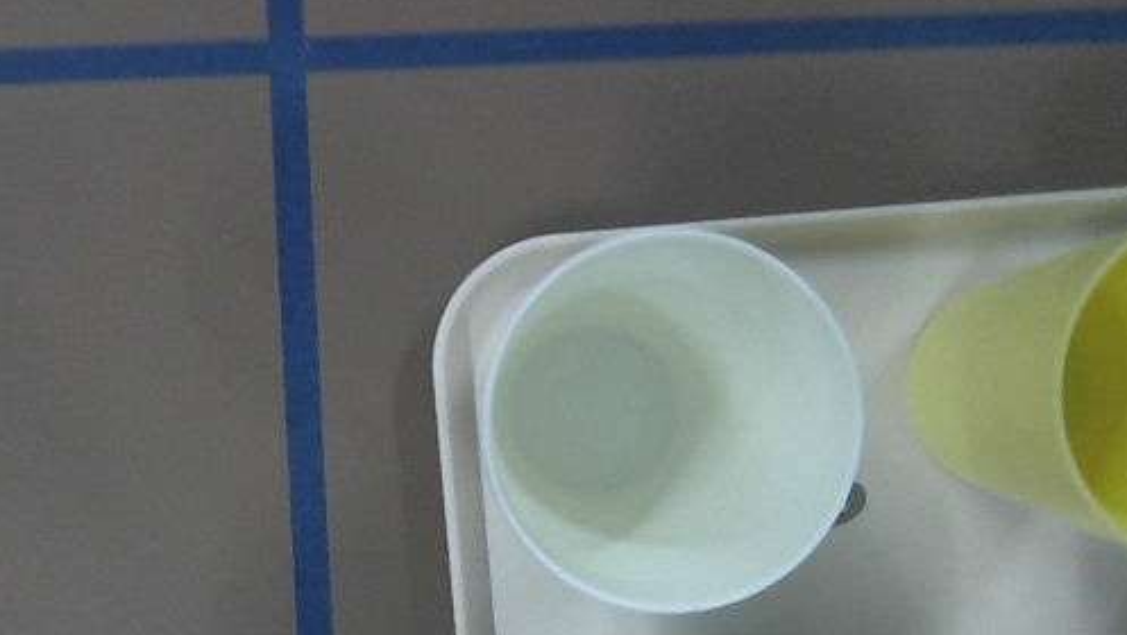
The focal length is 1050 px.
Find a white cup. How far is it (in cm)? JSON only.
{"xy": [672, 407], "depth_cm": 26.4}
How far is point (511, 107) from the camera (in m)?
0.265
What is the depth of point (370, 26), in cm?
26.3
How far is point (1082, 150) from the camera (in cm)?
26.8
